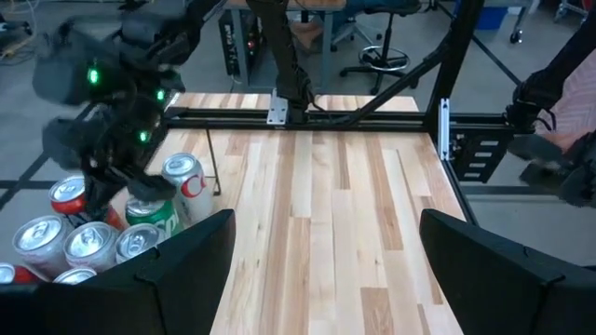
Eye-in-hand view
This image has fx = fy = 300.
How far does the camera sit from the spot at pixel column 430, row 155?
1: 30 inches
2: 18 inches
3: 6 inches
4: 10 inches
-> 1: 30 inches
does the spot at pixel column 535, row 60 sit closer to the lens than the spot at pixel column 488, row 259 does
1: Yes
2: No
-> 2: No
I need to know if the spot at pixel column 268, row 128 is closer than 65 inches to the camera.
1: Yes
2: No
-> 1: Yes
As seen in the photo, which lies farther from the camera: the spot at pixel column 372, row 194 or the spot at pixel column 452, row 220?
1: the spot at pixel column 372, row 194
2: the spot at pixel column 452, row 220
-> 1: the spot at pixel column 372, row 194
